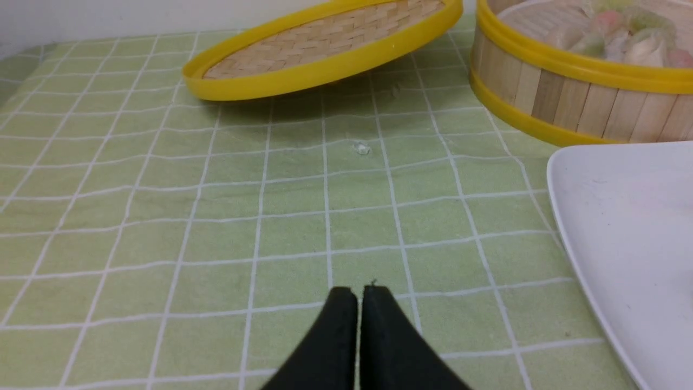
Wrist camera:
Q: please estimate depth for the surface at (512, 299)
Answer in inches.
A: Estimated at 10.9 in.
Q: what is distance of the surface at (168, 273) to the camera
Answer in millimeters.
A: 308 mm or so.
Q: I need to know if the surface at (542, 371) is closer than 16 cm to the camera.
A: no
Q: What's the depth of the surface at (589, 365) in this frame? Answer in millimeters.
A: Estimated at 247 mm.
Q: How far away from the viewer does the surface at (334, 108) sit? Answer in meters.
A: I'd say 0.444 m.
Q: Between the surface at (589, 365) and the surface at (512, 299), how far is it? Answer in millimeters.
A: Straight line: 50 mm.
